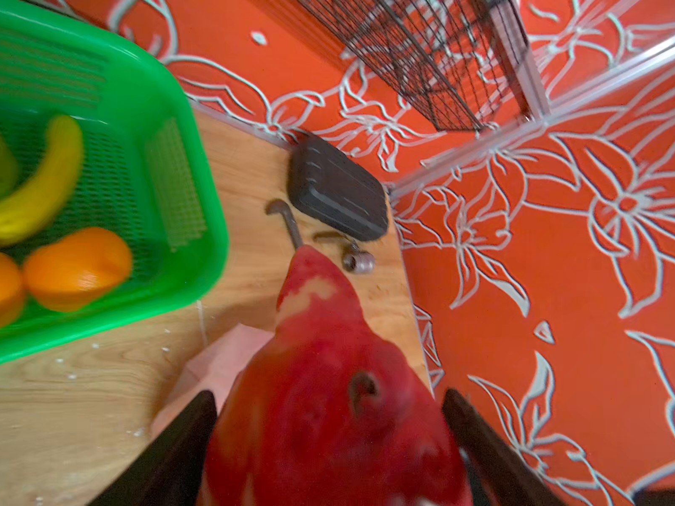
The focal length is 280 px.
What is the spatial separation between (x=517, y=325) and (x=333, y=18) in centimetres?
68.6

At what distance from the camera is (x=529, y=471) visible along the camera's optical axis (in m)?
0.07

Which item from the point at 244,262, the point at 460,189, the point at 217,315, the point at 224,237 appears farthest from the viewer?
the point at 460,189

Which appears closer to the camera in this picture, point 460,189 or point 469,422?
point 469,422

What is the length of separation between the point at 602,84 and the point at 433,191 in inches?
15.26

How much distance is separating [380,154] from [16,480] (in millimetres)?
736

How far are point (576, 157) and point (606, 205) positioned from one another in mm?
111

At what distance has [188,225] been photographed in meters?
0.32

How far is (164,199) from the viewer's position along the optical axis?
13.06 inches

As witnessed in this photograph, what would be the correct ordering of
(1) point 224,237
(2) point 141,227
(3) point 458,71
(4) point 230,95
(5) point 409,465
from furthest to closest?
(3) point 458,71, (4) point 230,95, (2) point 141,227, (1) point 224,237, (5) point 409,465

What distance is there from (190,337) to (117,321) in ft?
0.45

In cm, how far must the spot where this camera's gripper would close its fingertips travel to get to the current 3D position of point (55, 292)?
24.7

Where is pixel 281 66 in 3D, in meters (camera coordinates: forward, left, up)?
(0.432, 0.089, 0.273)

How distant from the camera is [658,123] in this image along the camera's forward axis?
546 millimetres

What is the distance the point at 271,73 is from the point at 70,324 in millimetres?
410

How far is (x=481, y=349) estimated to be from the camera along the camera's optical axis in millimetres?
723

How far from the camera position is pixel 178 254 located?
326mm

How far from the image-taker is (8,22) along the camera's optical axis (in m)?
0.22

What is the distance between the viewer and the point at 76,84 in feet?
0.91

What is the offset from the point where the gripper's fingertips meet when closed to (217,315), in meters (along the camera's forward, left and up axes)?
(0.276, 0.155, -0.029)

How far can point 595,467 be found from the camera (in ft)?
1.91

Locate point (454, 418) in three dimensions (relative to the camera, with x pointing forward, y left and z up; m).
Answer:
(0.088, -0.035, -0.046)

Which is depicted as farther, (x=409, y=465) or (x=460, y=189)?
(x=460, y=189)

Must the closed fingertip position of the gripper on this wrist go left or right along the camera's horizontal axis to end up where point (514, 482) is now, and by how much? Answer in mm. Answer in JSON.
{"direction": "right", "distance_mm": 43}

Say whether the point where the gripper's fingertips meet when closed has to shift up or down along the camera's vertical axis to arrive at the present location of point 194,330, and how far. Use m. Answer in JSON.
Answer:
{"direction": "down", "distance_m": 0.041}

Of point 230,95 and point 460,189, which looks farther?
point 460,189

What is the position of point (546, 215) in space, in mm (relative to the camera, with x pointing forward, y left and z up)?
(652, -465, 79)
